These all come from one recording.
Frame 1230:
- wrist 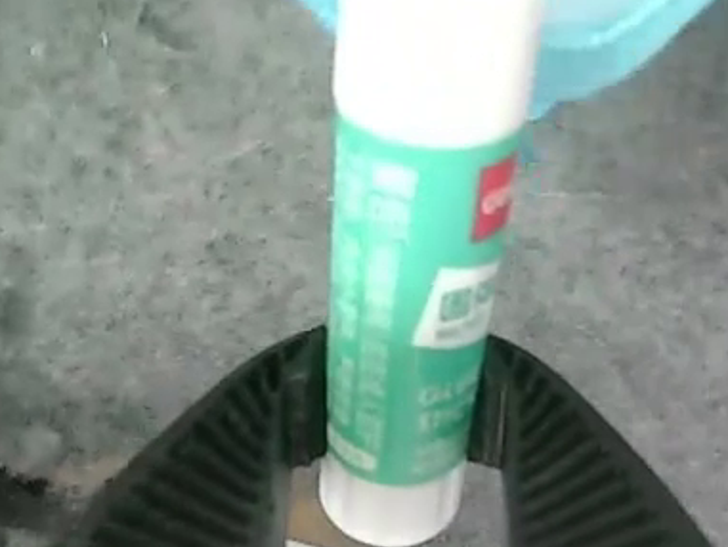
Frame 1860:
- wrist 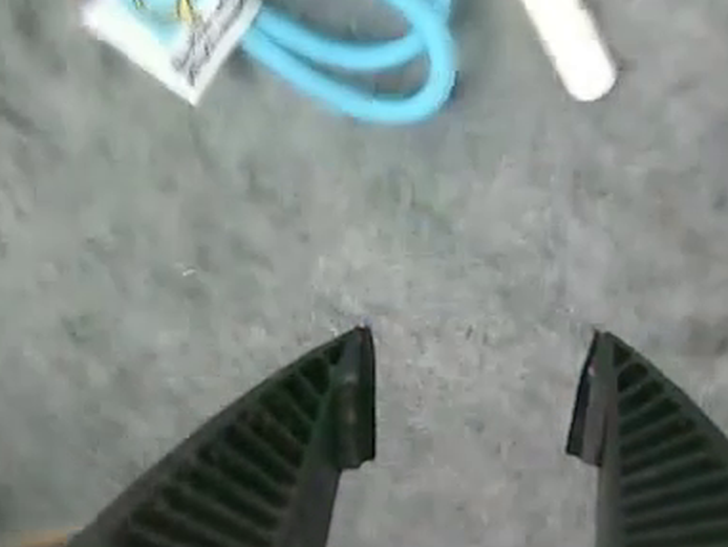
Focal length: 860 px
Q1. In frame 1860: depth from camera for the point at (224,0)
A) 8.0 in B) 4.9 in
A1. A) 8.0 in

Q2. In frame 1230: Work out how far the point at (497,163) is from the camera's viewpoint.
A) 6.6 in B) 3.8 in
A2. B) 3.8 in

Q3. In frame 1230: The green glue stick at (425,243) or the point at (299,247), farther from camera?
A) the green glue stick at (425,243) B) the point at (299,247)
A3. B) the point at (299,247)

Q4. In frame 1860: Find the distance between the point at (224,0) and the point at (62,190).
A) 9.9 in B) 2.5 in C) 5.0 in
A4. B) 2.5 in

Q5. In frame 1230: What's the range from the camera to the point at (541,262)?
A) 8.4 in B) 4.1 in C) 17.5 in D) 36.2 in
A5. A) 8.4 in

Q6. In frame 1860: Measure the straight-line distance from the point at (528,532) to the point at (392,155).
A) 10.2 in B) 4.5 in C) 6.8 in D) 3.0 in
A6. B) 4.5 in

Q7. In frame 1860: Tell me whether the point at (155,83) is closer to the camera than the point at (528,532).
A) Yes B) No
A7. A) Yes

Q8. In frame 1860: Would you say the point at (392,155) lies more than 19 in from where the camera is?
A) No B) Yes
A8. A) No

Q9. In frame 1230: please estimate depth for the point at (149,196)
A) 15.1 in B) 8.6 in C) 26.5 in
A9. B) 8.6 in

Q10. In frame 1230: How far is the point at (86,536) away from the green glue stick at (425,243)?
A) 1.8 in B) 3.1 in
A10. A) 1.8 in

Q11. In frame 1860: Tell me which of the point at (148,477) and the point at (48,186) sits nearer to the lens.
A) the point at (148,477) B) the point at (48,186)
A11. A) the point at (148,477)

